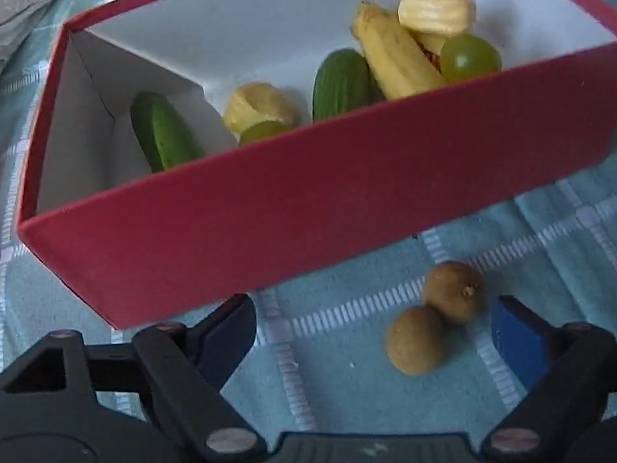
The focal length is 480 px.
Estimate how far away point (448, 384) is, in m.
0.205
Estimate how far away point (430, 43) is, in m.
0.307
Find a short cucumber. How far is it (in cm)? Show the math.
Pixel: (344, 76)
Opposite edges: (313, 89), (370, 72)
Size in pixels = √((370 − 313)² + (89 − 72)²) = 59 px
True size ≈ 3.7 cm
Depth = focal length × true size / size in pixels = 480 × 3.7 / 59 = 30.1 cm
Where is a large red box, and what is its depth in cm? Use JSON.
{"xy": [240, 219], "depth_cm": 19.6}
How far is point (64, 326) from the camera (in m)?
0.226
